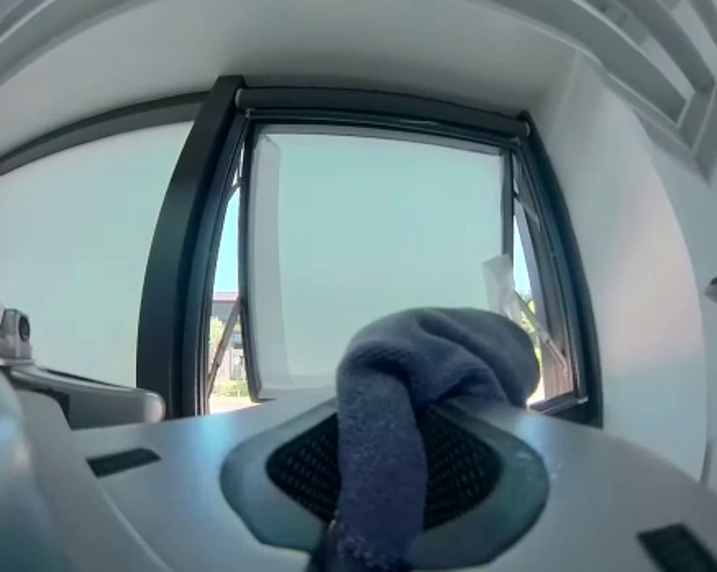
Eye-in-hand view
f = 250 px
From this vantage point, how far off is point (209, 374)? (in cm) about 47.2 cm
